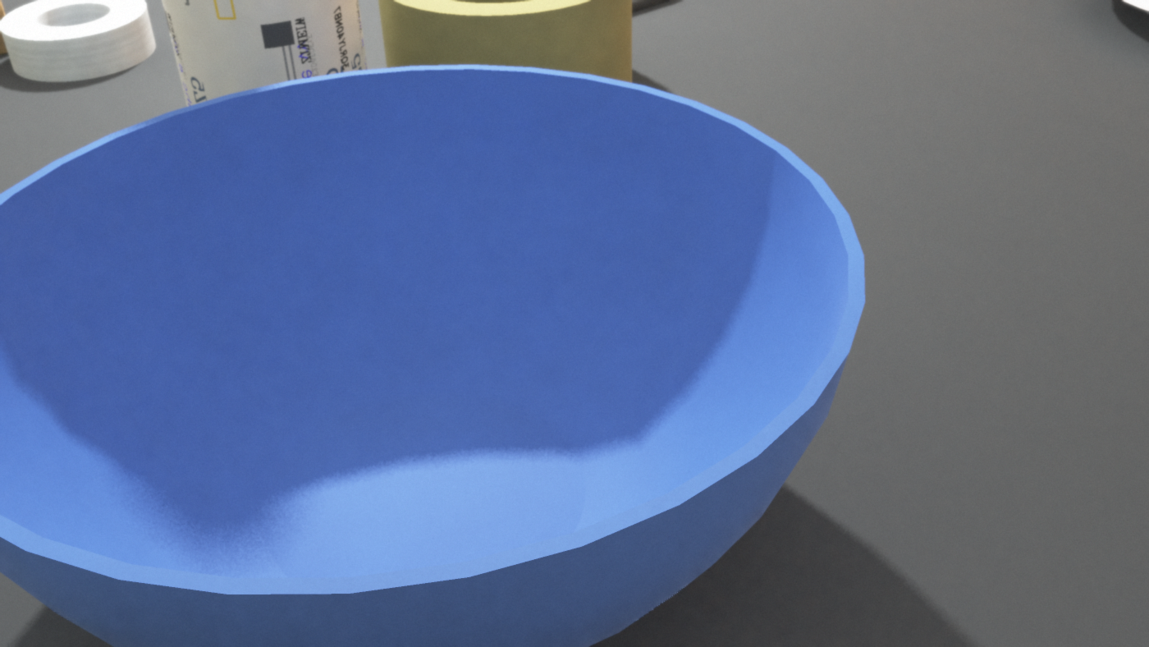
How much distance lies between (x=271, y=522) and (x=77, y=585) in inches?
3.93

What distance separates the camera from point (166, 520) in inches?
10.10

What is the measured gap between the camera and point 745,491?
7.17 inches

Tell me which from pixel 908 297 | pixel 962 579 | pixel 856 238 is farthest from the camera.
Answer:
pixel 908 297

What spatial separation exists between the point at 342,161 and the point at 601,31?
0.516ft

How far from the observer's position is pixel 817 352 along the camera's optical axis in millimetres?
232

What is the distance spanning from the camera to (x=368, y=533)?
263 mm

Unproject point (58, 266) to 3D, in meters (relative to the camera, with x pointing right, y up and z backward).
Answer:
(-0.120, 0.013, -0.268)

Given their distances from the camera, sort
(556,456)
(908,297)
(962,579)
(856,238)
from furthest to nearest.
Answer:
(908,297)
(556,456)
(962,579)
(856,238)

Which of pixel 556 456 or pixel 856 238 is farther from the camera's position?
pixel 556 456

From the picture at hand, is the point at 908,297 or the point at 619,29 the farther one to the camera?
the point at 619,29

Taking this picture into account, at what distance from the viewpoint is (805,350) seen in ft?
0.79

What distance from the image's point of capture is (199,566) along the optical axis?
0.819 feet

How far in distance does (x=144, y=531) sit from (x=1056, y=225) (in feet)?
0.96

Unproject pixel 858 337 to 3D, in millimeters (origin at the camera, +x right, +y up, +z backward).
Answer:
(81, -4, -327)

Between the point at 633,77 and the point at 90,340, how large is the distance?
0.28 meters

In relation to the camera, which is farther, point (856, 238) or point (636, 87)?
point (636, 87)

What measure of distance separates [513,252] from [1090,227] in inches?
7.60

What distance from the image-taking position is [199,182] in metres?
0.30

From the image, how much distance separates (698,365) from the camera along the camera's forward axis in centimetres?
28.0

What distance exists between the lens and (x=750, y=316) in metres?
0.27

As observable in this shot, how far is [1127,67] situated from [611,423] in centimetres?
32.2

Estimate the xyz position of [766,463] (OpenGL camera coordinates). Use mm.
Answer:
(31, -22, -183)
